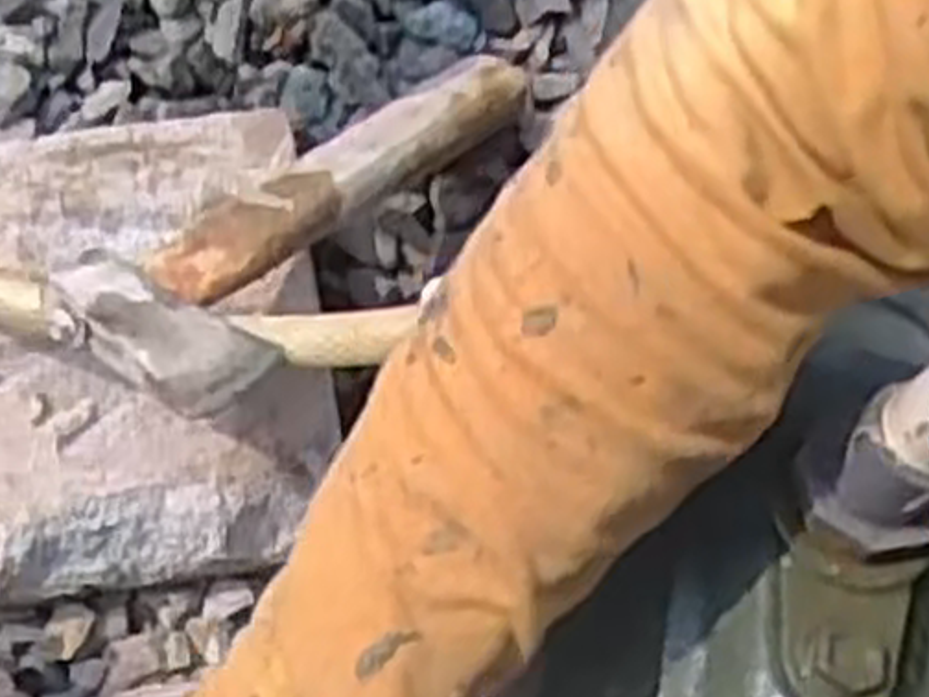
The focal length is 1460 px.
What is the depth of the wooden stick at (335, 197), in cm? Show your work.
Endpoints: (156, 285), (522, 68)
Actual size ≈ 18.2 cm
Size in pixels = √((522 − 156)² + (285 − 68)²) = 425 px
Depth = focal length × actual size ÷ size in pixels = 1460 × 18.2 ÷ 425 = 62.5 cm
